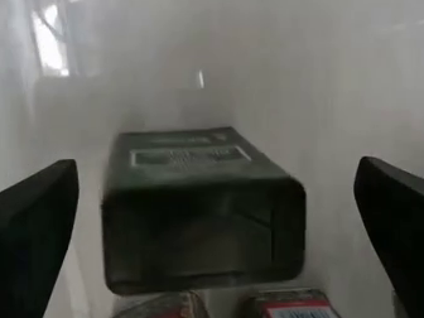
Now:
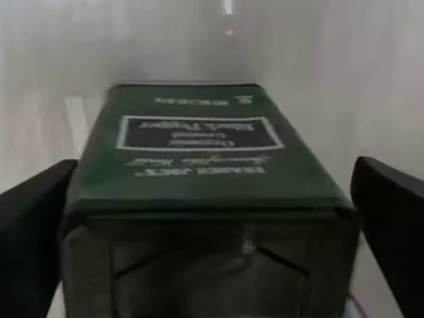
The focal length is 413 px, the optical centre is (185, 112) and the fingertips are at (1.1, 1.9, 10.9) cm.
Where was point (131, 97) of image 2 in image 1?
[135, 140]
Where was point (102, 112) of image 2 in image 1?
[116, 150]
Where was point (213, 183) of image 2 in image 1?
[202, 176]
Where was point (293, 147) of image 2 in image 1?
[259, 159]
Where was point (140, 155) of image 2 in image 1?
[148, 168]
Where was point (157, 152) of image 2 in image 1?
[160, 166]
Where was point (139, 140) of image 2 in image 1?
[146, 161]
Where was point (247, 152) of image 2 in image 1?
[225, 163]
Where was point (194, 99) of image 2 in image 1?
[183, 138]
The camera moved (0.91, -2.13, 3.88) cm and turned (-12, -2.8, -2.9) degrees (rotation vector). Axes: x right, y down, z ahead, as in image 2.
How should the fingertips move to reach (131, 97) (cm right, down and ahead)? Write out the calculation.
Match in image 1: (135, 140)
Lens distortion: small
With the camera's turn undone = (135, 140) rotated by (12, 2.8, 2.9) degrees = (156, 51)
Disparity in y = 51 - 97 = -46 px
Pixels from centre = 51 - 112 = -61 px
Depth = (focal length * move down - pixels from centre * move ahead) / disparity = (413 * (-2.13) - (-61) * 3.88) / (-46) = (-879.69 - (-236.68)) / (-46) = -643.01 / (-46) = 14.0 cm
Right of the camera = (x - centre x) * depth / focal length = (131 - 185) * 14.0 / 413 = -1.8 cm
Down from the camera = (y - centre y) * depth / focal length = (97 - 112) * 14.0 / 413 = -0.5 cm
From the fingertips = (right, down, depth) - fingertips = (-1.8, -0.5, 14.0) - (1.1, 1.9, 10.9) = (-2.9, -2.4, 3.1) cm
Between the fingers? no
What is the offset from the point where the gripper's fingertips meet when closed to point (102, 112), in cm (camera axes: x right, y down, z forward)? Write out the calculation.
Match in image 1: (116, 150)
Lens distortion: small
With the camera's turn undone = (116, 150) rotated by (12, 2.8, 2.9) degrees = (137, 60)
Disparity in y = 60 - 112 = -52 px
Pixels from centre = 60 - 112 = -52 px
Depth = (focal length * move down - pixels from centre * move ahead) / disparity = (413 * (-2.13) - (-52) * 3.88) / (-52) = (-879.69 - (-201.76)) / (-52) = -677.93 / (-52) = 13.0 cm
Right of the camera = (x - centre x) * depth / focal length = (102 - 185) * 13.0 / 413 = -2.6 cm
Down from the camera = (y - centre y) * depth / focal length = (112 - 112) * 13.0 / 413 = 0.0 cm
From the fingertips = (right, down, depth) - fingertips = (-2.6, 0.0, 13.0) - (1.1, 1.9, 10.9) = (-3.7, -1.9, 2.1) cm
Between the fingers? no
